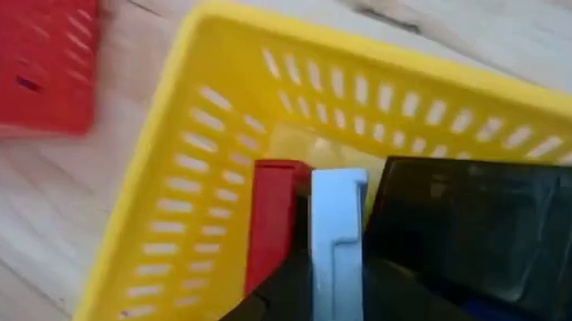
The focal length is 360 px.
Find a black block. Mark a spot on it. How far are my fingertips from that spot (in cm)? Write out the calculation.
Where the fingertips would meet: pixel (334, 263), depth ~ 10.9 cm
Black block: pixel (477, 233), depth ~ 9.4 cm
Forward = object depth - fingertip depth = 9.4 - 10.9 = -1.5 cm
Right of the fingertips ~ 3.6 cm
Down from the fingertips ~ -1.0 cm
Distance = sqrt(forward**2 + right**2 + down**2) = sqrt((-1.5)**2 + 3.6**2 + (-1.0)**2) = 4.0 cm
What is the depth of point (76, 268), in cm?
16.3
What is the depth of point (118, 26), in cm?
16.5
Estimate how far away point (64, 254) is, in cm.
16.5
